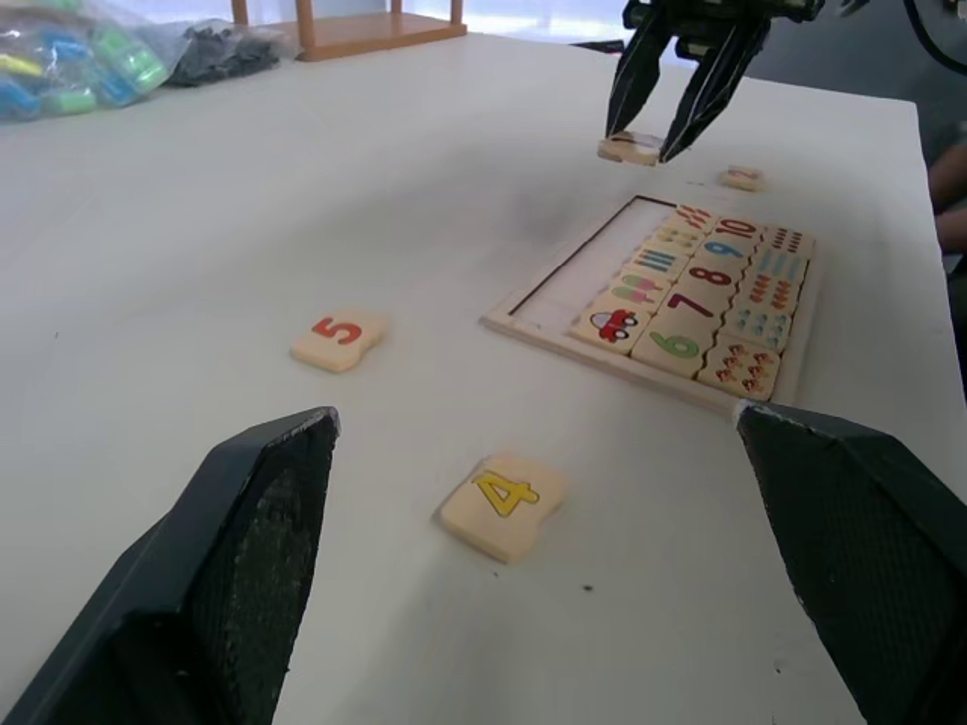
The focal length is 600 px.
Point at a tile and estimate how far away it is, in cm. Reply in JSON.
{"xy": [499, 509], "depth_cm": 17.8}
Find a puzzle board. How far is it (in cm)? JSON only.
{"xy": [680, 298], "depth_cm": 28.4}
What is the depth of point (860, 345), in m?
0.271
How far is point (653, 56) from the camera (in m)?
0.300
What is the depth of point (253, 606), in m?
0.066
